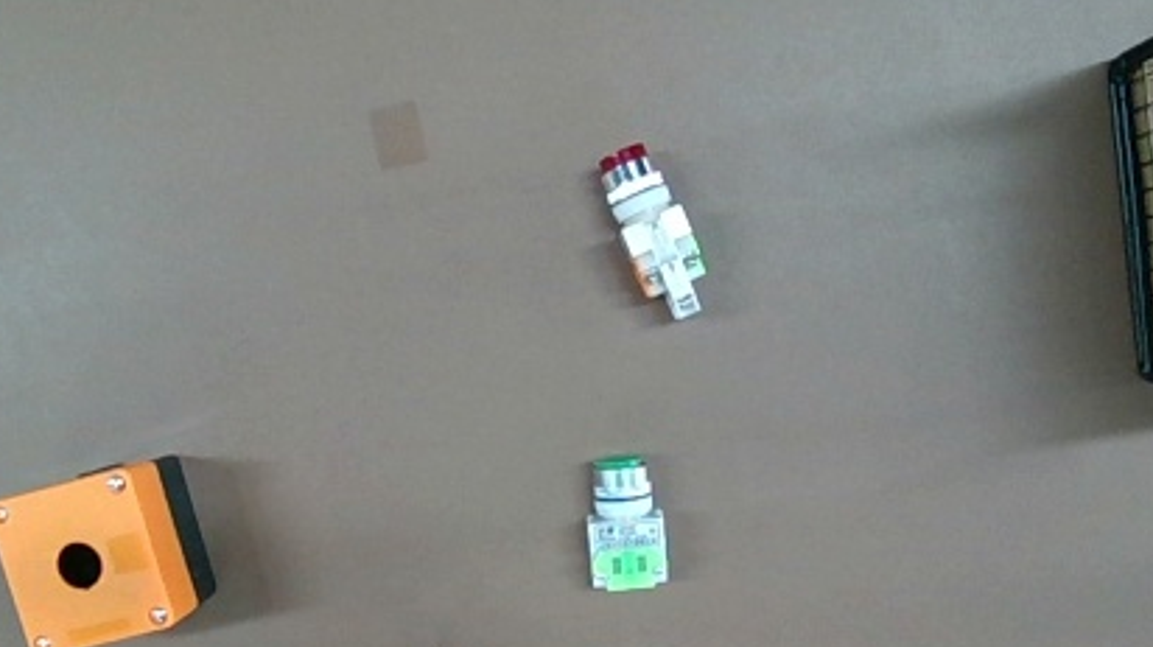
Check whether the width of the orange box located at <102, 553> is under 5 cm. no
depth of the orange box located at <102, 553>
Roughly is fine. approximately 0.50 m
